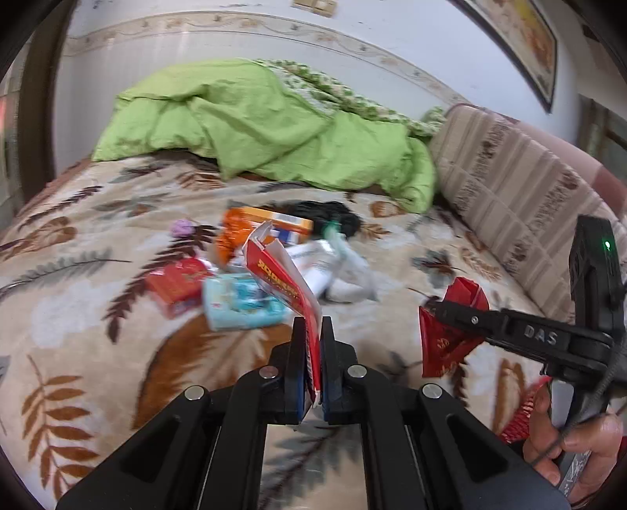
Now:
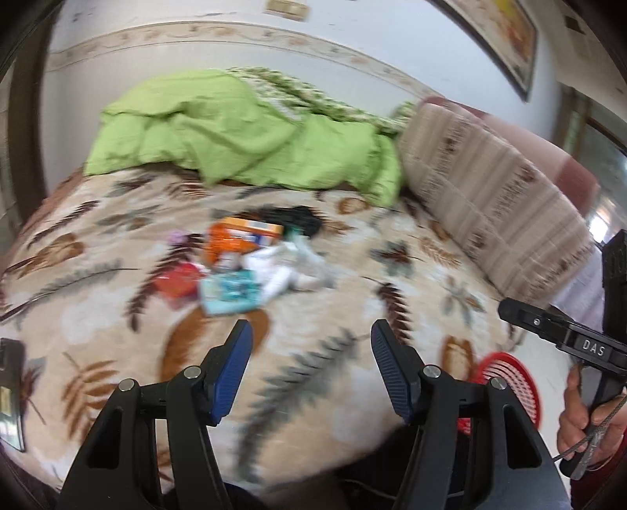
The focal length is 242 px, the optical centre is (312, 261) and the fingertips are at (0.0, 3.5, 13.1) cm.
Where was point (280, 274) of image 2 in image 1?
[311, 279]
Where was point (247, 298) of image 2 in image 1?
[267, 308]
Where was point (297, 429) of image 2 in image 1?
[329, 491]
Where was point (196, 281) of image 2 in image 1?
[200, 282]
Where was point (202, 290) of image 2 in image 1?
[208, 294]
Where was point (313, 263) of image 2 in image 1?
[354, 267]
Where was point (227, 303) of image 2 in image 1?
[239, 313]
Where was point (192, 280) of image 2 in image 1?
[196, 280]
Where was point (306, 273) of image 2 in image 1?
[344, 279]
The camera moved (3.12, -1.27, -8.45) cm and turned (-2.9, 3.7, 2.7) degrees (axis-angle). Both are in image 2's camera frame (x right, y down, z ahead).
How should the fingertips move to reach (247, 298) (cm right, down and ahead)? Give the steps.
Match in image 1: (267, 308)
Lens distortion: small
Without the rotation = (267, 308) rotated by (2.9, -3.7, -2.7) degrees = (253, 298)
Parallax in x = 253 - 247 = 6 px, too small to triangulate
Estimated depth: about 31.6 cm
Right of the camera: about -8.8 cm
Down from the camera: about 5.0 cm
From the fingertips = (right, down, depth) - fingertips = (-8.8, 5.0, 31.6) - (0.0, 3.5, 13.1) = (-8.8, 1.5, 18.5) cm
Between the fingers? no
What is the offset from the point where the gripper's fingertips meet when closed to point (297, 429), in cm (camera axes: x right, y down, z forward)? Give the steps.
Match in image 1: (329, 491)
Lens distortion: too large to triangulate
Estimated depth: about 21.5 cm
Right of the camera: about -1.7 cm
Down from the camera: about 18.1 cm
From the fingertips = (right, down, depth) - fingertips = (-1.7, 18.1, 21.5) - (0.0, 3.5, 13.1) = (-1.7, 14.6, 8.4) cm
Between the fingers? no
